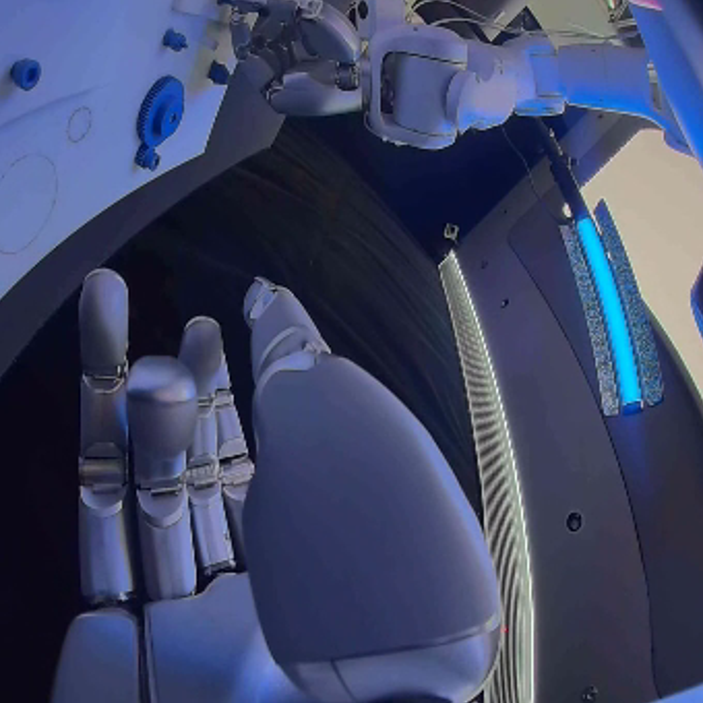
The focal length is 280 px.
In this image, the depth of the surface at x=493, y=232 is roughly 9 ft.
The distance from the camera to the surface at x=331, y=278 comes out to 4 ft.
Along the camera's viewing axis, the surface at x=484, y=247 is 9 ft out.
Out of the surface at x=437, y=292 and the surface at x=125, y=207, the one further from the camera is the surface at x=437, y=292.
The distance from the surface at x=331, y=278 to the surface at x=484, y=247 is 7 ft.
